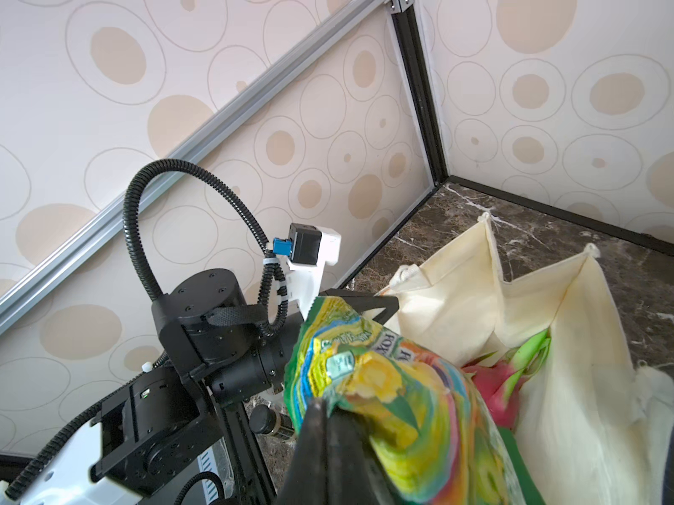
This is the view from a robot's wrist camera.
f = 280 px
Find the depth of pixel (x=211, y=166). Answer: 18.2in
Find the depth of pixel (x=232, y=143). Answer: 18.4in
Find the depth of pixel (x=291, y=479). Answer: 2.4in
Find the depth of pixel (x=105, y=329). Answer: 18.7in
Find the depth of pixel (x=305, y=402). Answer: 3.7in
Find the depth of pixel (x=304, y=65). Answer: 18.0in
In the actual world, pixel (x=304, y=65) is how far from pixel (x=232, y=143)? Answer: 6.6in
